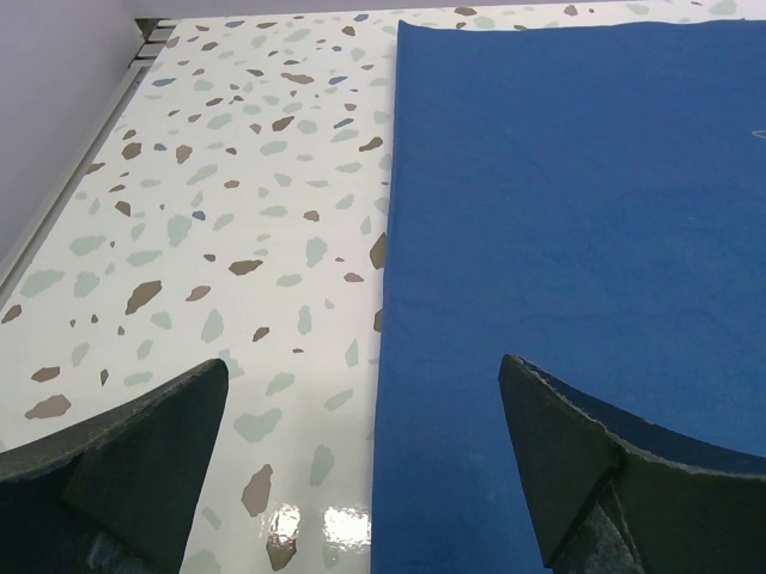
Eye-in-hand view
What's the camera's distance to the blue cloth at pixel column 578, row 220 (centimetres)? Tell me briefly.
It's roughly 26.8cm from the lens.
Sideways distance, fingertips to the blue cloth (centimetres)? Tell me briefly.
My estimate is 11.7cm to the right.
